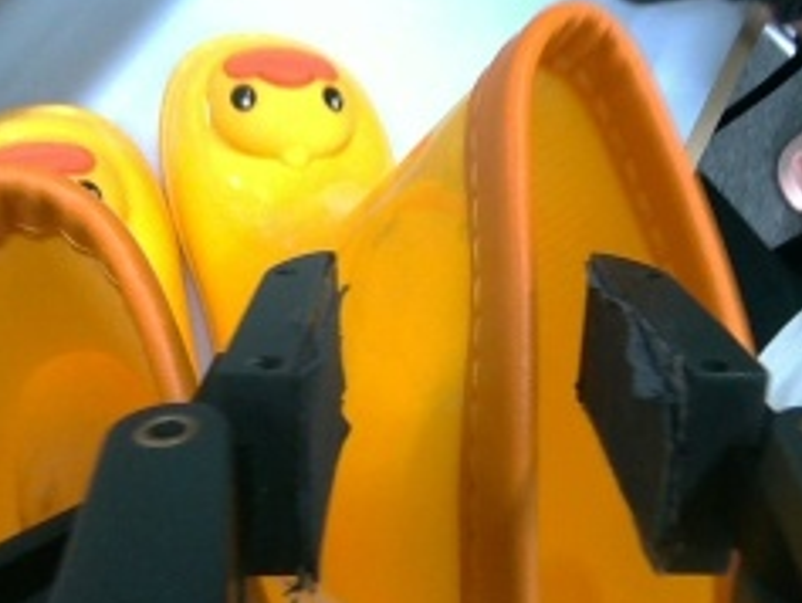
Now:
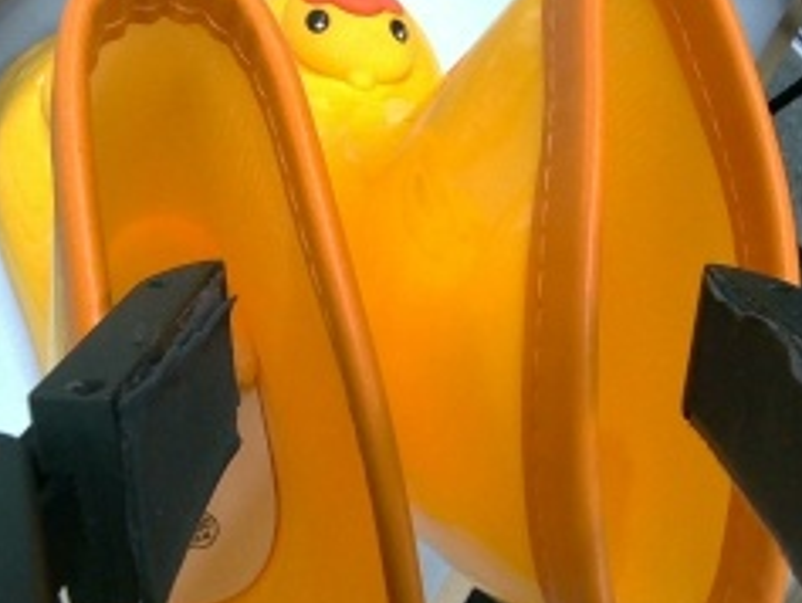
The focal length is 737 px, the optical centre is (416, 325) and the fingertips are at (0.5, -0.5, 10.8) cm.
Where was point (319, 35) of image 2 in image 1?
[247, 113]
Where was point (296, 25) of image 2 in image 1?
[220, 102]
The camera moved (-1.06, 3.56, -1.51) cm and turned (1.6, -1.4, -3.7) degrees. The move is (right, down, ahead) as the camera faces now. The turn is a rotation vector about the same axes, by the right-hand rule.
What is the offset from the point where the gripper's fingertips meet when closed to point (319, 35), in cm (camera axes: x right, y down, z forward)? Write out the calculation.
Match in image 1: (247, 113)
Lens distortion: small
Corrected for the turn = (247, 113) rotated by (-1.6, 1.4, 3.7) degrees = (280, 126)
Shift in y = 126 - 35 = 91 px
Pixels from centre = 126 - 325 = -199 px
Depth = (focal length * move down - pixels from centre * move ahead) / shift = (737 * 3.56 - (-199) * (-1.51)) / 91 = (2623.72 - 300.49) / 91 = 2323.23 / 91 = 25.5 cm
Right of the camera = (x - centre x) * depth / focal length = (319 - 416) * 25.5 / 737 = -3.4 cm
Down from the camera = (y - centre y) * depth / focal length = (35 - 325) * 25.5 / 737 = -10.0 cm
From the fingertips = (right, down, depth) - fingertips = (-3.4, -10.0, 25.5) - (0.5, -0.5, 10.8) = (-3.9, -9.5, 14.7) cm
Is that point where the fingertips would close? no
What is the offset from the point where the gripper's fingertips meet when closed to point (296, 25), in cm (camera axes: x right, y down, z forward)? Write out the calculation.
Match in image 1: (220, 102)
Lens distortion: small
Corrected for the turn = (220, 102) rotated by (-1.6, 1.4, 3.7) degrees = (255, 114)
Shift in y = 114 - 25 = 89 px
Pixels from centre = 114 - 325 = -211 px
Depth = (focal length * move down - pixels from centre * move ahead) / shift = (737 * 3.56 - (-211) * (-1.51)) / 89 = (2623.72 - 318.61) / 89 = 2305.11 / 89 = 25.9 cm
Right of the camera = (x - centre x) * depth / focal length = (296 - 416) * 25.9 / 737 = -4.2 cm
Down from the camera = (y - centre y) * depth / focal length = (25 - 325) * 25.9 / 737 = -10.5 cm
From the fingertips = (right, down, depth) - fingertips = (-4.2, -10.5, 25.9) - (0.5, -0.5, 10.8) = (-4.7, -10.0, 15.1) cm
Is that point where the fingertips would close? no
